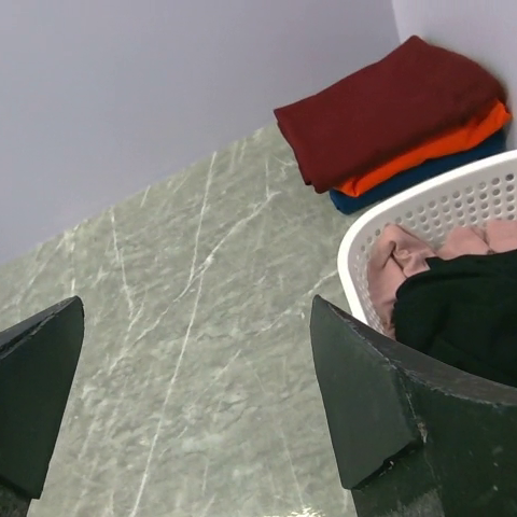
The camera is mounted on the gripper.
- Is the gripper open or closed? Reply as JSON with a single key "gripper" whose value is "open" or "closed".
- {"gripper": "open"}
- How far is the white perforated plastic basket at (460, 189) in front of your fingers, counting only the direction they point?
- About 9.2 inches
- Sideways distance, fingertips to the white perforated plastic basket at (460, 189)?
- 9.7 inches right
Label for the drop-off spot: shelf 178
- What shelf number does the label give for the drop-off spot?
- Shelf 178
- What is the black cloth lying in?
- The white basket
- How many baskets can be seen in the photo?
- There is one basket.
